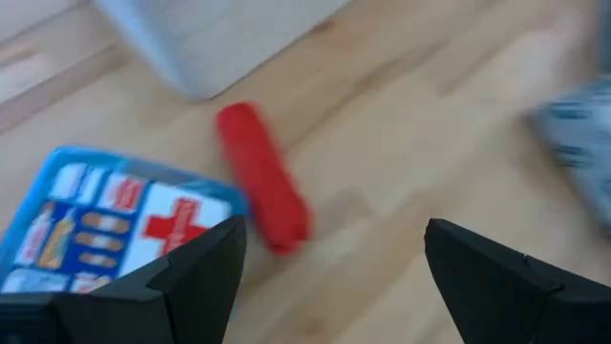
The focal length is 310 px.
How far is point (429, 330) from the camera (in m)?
0.25
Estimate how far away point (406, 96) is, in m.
0.30
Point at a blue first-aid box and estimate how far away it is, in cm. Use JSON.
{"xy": [106, 225], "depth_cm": 19.0}
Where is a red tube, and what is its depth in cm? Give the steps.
Location: (260, 177)
Endpoints: (240, 188), (286, 166)
Size in the image = √((286 - 240)² + (188 - 166)²) = 51 px
Physical size ≈ 3.7 cm
Depth = focal length × physical size / size in the image = 310 × 3.7 / 51 = 22.5 cm
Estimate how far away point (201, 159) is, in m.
0.25
